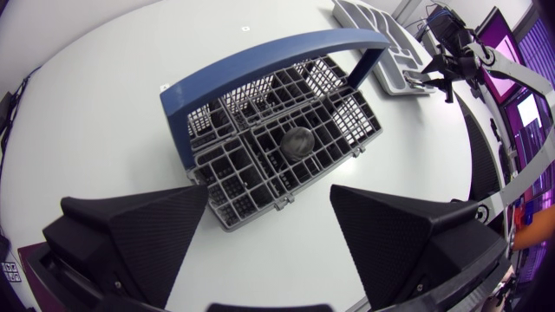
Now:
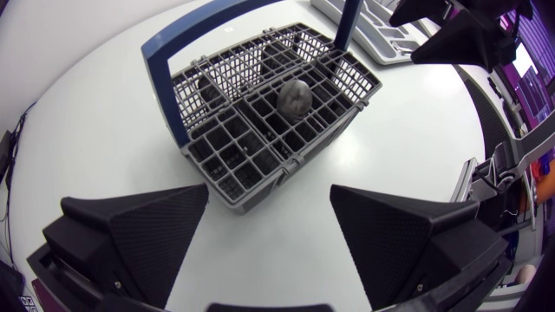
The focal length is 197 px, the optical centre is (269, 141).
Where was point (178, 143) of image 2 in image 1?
[183, 164]
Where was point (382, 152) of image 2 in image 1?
[369, 184]
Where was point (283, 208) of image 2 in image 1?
[268, 222]
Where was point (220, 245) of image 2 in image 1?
[207, 246]
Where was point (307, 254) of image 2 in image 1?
[282, 265]
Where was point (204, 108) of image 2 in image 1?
[212, 135]
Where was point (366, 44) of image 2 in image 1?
[378, 71]
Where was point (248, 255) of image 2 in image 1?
[230, 258]
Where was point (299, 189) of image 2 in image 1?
[286, 207]
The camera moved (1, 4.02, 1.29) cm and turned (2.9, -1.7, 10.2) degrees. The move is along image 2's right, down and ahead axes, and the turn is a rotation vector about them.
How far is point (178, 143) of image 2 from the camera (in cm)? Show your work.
In image 1: (183, 164)
Lens distortion: too large to triangulate
Estimated depth ≈ 14.2 cm
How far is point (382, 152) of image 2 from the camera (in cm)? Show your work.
In image 1: (369, 184)
Lens distortion: too large to triangulate
Estimated depth ≈ 29.8 cm
